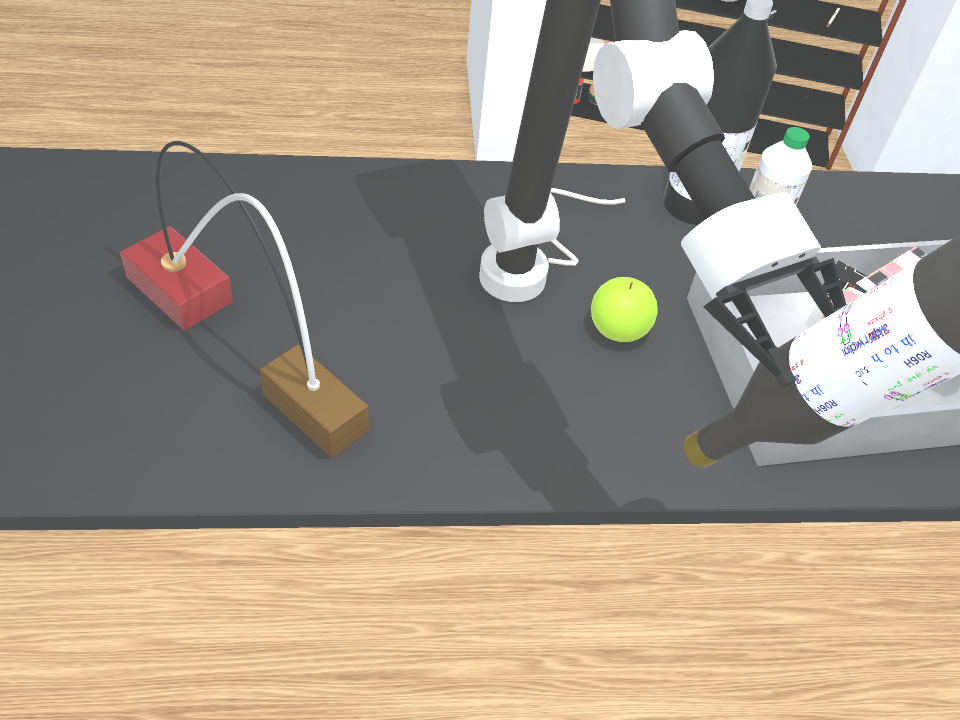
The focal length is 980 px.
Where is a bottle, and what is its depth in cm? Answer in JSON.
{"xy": [851, 363], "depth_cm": 65.2}
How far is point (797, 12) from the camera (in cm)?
268.7
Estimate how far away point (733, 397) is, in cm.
114.7
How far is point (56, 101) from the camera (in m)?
2.828
